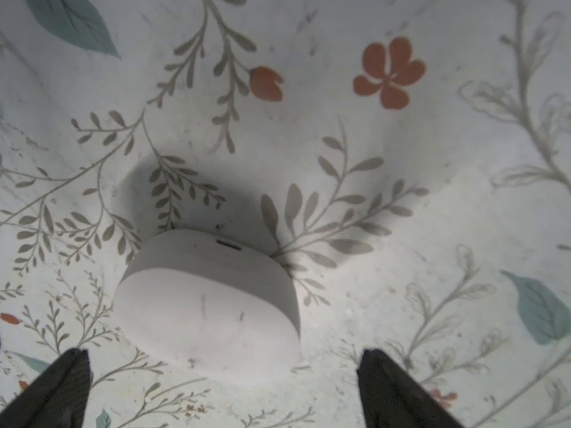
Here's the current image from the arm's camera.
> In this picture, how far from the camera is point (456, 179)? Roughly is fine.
The depth is 0.10 metres.
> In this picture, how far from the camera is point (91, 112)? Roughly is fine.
The depth is 0.09 metres.
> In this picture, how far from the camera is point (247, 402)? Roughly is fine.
The depth is 0.16 metres.
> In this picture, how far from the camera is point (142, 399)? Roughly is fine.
The depth is 0.16 metres.
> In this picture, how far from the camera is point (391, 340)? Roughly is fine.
The depth is 0.14 metres.
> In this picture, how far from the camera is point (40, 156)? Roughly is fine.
The depth is 0.10 metres.
